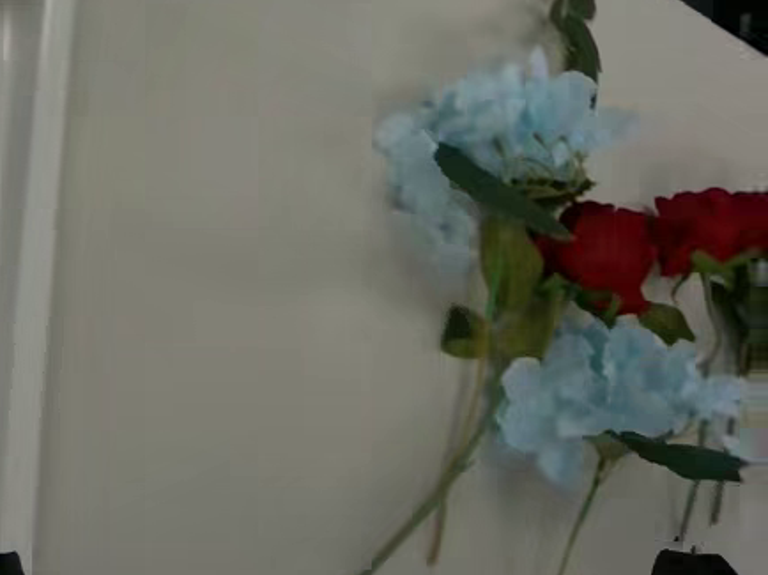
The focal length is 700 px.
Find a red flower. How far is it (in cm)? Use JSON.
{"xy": [604, 248], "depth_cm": 44.9}
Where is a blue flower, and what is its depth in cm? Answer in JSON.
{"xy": [590, 377], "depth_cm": 43.0}
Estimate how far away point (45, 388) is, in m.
0.305
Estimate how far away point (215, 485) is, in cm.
34.9
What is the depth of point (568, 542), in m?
0.510
